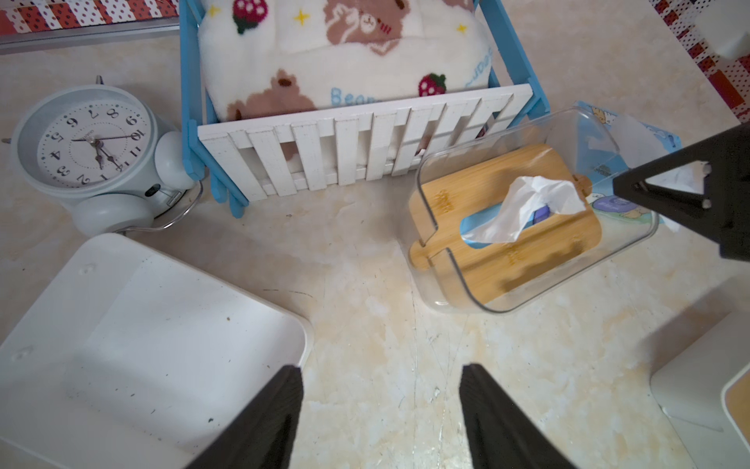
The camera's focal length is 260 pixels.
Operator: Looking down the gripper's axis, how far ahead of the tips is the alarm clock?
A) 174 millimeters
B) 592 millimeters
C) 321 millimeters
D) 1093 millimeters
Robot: A) 174 millimeters
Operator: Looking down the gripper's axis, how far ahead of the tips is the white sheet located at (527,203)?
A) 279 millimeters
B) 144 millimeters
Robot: B) 144 millimeters
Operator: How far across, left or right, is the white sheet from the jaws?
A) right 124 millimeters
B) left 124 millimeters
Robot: A) right 124 millimeters
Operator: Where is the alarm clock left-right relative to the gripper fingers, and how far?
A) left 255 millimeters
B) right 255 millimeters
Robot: A) left 255 millimeters
